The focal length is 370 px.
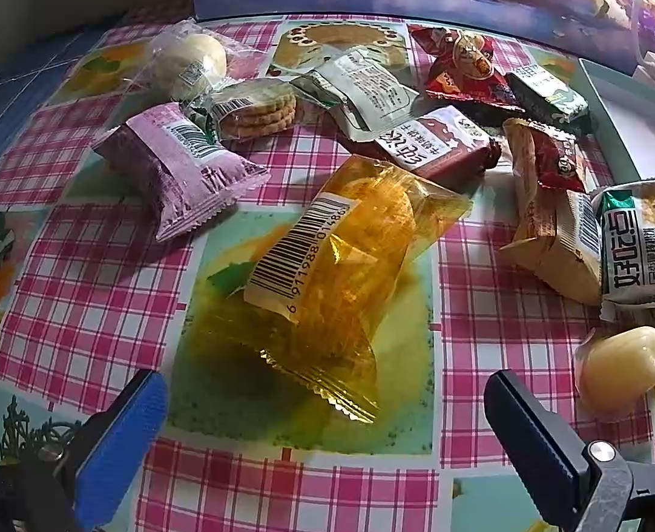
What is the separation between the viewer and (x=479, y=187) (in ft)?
0.65

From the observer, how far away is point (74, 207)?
20.3 cm

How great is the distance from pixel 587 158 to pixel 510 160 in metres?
0.07

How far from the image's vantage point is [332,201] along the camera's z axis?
0.453 feet

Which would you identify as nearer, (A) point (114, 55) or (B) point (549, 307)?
(B) point (549, 307)

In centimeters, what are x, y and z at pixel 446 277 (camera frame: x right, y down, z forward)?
(5.7, 0.6, 17.1)

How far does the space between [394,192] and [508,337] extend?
3.35 inches

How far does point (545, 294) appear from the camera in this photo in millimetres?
164

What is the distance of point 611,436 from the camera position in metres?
0.12

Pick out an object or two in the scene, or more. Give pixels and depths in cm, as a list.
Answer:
- purple packet (172, 165): 16.7 cm
- checked tablecloth (266, 516): 12.0 cm
- red foil packet (469, 68): 21.4 cm
- dark red bar (433, 144): 18.2 cm
- orange translucent packet (345, 250): 12.7 cm
- tan packet (551, 226): 14.7 cm

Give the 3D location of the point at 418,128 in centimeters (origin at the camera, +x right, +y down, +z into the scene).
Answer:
(5.0, -7.5, 18.9)

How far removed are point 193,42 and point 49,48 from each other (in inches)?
15.96

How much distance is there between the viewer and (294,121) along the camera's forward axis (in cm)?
22.9

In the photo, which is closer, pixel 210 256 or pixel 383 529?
pixel 383 529

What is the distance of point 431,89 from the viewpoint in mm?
218

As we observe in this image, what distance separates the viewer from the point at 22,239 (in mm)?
193

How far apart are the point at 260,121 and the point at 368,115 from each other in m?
0.07
